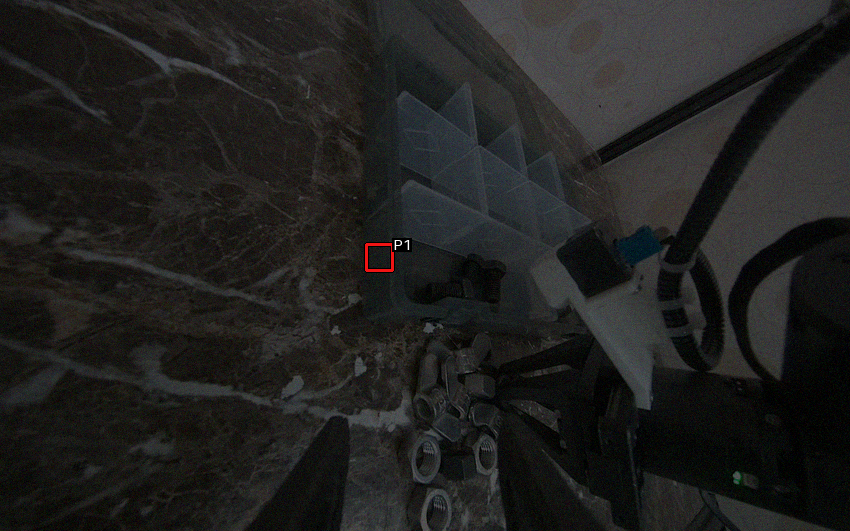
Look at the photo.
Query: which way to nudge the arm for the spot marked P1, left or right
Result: left
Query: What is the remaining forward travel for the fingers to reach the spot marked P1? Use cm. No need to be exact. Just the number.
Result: 10
